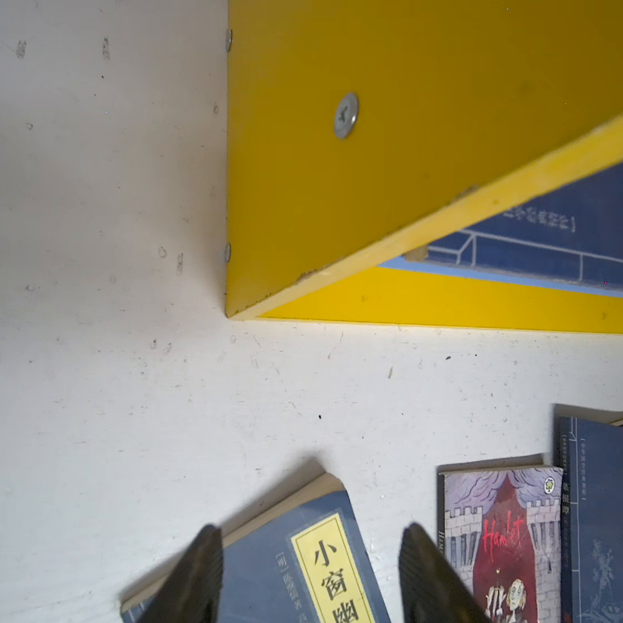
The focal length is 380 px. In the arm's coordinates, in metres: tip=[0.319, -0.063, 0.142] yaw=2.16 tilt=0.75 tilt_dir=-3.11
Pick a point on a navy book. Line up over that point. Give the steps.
Navy book: at (302, 608)
Where the gripper would land: (200, 459)
Offset right in the picture ≈ 0.058 m
Offset up in the picture ≈ -0.079 m
Picture right, in the arm's axes = (cos(yaw), sin(yaw)) = (cos(2.16), sin(2.16)) = (-0.556, 0.831)
Picture up, in the arm's axes = (-sin(yaw), cos(yaw)) = (-0.831, -0.556)
Move = offset right × picture right + offset up × picture up = 0.058 × (-0.556, 0.831) + (-0.079) × (-0.831, -0.556) = (0.033, 0.092) m
Target = tip + move = (0.319, -0.063) + (0.033, 0.092) = (0.352, 0.029) m
Distance to move = √(0.033² + 0.092²) = 0.098 m
Lined up before the move (within 0.02 m)? 0.098 ≥ 0.02, so no
